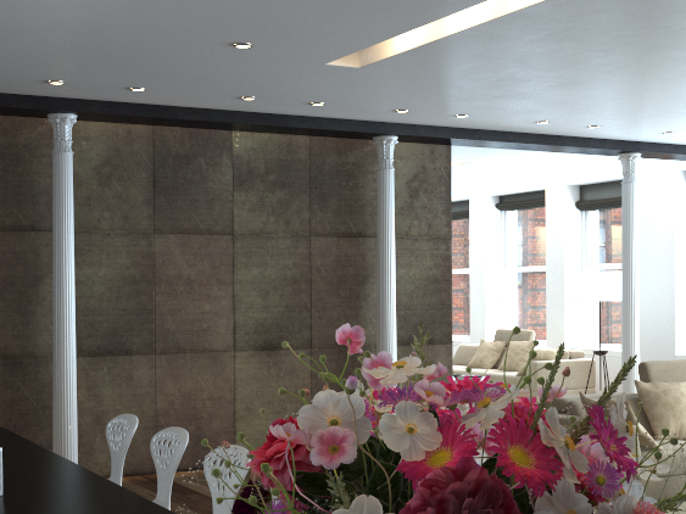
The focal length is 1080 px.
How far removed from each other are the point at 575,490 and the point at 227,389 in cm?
832

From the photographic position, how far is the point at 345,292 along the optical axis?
32.3 feet

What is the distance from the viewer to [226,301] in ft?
30.3

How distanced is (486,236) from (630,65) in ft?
32.6

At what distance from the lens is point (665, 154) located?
1131 centimetres

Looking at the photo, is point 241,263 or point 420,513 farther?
point 241,263

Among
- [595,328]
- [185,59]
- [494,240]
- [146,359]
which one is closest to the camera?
[185,59]

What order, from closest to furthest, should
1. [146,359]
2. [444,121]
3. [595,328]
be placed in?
[146,359]
[444,121]
[595,328]

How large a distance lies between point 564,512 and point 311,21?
5.28 metres

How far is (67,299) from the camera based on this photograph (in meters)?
8.25

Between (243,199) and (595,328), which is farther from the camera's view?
(595,328)

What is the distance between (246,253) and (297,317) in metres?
0.75

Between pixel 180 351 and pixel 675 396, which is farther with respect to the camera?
pixel 180 351

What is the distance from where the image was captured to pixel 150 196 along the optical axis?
8.93 metres

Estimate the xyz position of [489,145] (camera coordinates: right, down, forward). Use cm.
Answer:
(139, -106, 1046)

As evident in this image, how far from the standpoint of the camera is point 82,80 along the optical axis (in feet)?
24.7

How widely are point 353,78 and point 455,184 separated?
7.89 meters

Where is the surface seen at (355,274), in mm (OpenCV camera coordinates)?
(109, 163, 9889)

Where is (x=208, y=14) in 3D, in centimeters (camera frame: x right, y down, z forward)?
(-72, -129, 579)

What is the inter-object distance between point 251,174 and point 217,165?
329mm

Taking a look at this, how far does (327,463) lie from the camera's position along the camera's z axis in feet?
3.03

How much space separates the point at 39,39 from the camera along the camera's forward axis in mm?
6293

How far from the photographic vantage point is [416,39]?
668cm
